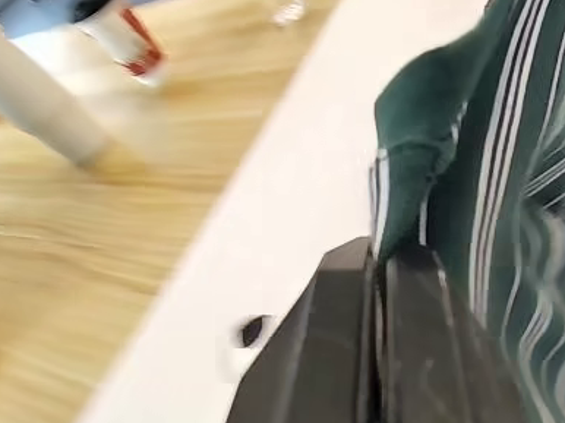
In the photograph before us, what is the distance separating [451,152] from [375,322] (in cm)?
3.9

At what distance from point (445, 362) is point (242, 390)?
0.028 meters

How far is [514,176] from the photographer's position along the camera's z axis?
11.2cm

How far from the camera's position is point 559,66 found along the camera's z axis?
0.397ft

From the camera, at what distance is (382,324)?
70 mm

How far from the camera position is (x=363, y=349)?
6.2 cm

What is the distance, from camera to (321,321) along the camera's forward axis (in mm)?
67

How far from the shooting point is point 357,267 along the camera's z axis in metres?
0.076

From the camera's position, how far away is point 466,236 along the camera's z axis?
0.317ft

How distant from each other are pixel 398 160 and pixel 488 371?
41 mm

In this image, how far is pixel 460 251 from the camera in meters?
0.095

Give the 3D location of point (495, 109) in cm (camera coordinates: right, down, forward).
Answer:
(5.0, -2.4, 9.7)

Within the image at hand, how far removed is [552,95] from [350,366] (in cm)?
11.1

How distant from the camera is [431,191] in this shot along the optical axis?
84 mm

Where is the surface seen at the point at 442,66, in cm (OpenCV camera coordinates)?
(3.2, -2.9, 8.4)

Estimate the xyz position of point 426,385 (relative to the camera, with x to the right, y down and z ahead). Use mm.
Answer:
(19, 23, 56)

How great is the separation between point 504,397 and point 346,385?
0.021 metres

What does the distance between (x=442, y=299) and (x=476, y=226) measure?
41 mm
